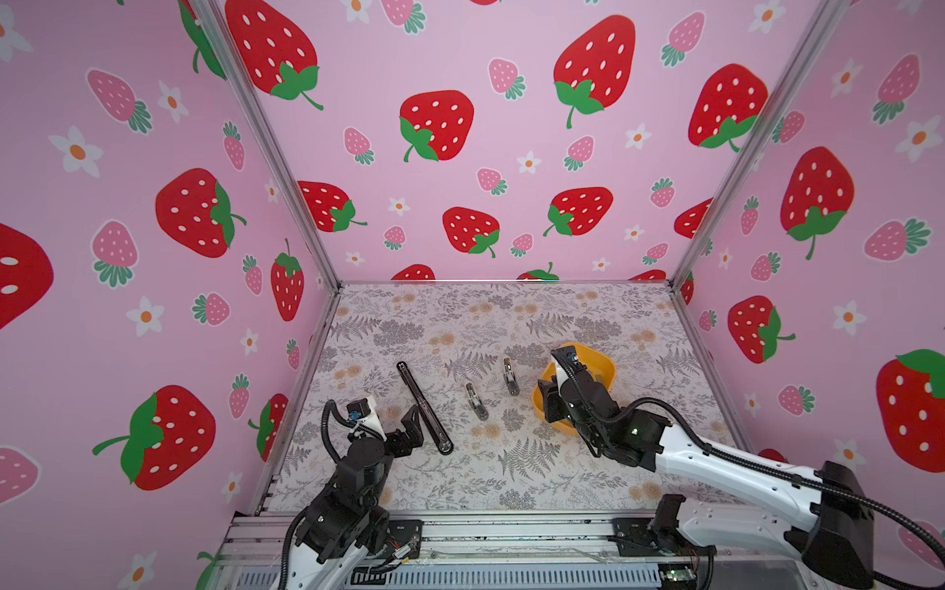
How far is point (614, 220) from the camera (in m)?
1.092
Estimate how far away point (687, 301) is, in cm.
122.9
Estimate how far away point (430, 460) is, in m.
0.865
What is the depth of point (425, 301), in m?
1.189
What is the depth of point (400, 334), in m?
1.104
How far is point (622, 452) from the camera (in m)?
0.545
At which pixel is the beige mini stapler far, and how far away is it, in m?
(509, 376), 0.987 m
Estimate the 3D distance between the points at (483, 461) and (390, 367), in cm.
37.7
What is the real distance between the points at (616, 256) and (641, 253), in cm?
8.1
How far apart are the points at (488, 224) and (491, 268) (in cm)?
17.8
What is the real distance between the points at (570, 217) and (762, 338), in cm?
59.1
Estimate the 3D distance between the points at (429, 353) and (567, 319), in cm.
44.6
